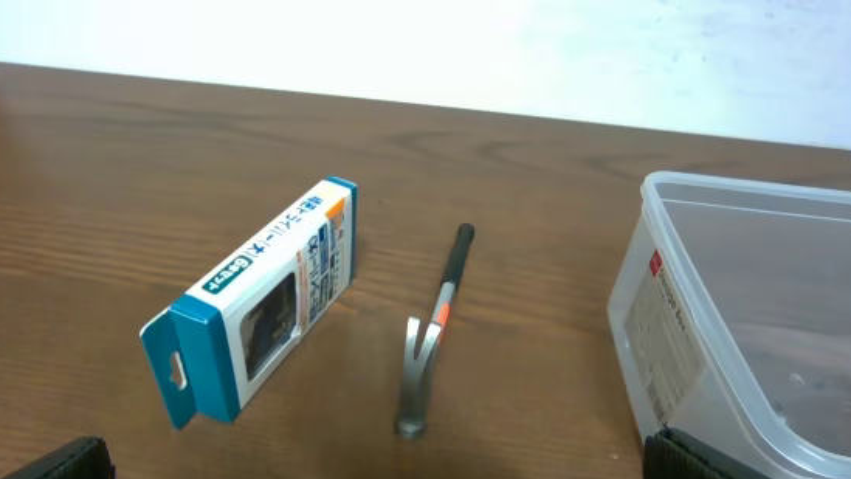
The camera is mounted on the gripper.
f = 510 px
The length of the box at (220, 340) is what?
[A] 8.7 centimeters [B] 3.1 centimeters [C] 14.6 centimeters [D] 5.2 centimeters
[C] 14.6 centimeters
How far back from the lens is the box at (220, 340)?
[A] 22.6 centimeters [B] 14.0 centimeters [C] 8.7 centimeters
[A] 22.6 centimeters
